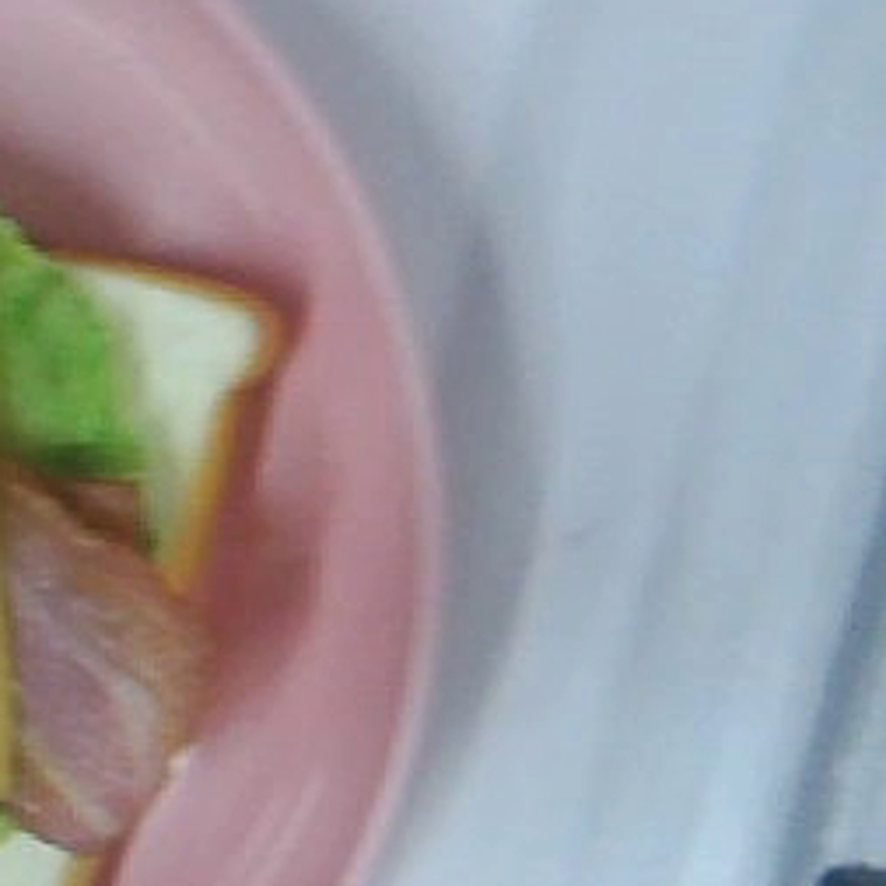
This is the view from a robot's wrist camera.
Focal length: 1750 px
Question: Would the bacon slice at (110, 649) sit on the left once the photo is rotated through 180 degrees?
a) yes
b) no
Answer: b

Question: To get the bacon slice at (110, 649) more centred, should the arm rotate the camera a bit left?
a) yes
b) no
Answer: a

